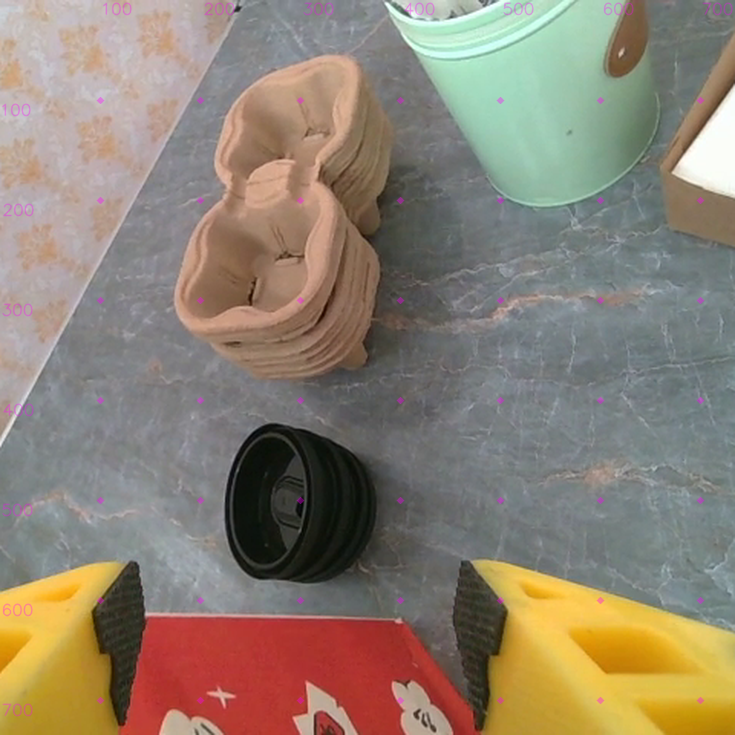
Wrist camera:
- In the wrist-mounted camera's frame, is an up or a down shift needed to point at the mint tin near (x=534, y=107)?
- up
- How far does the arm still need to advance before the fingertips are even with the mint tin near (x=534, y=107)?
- ~25.9 cm
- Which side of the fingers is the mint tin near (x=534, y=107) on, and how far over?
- right by 12.1 cm
